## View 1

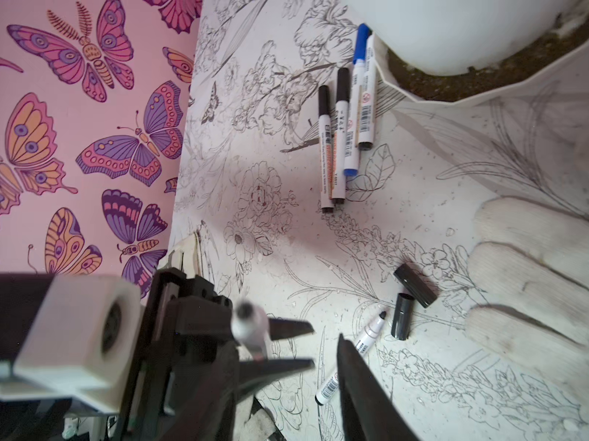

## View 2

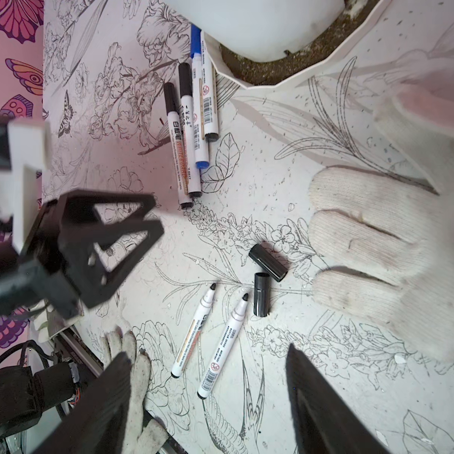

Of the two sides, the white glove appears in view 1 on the right.
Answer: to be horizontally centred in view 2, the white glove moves right.
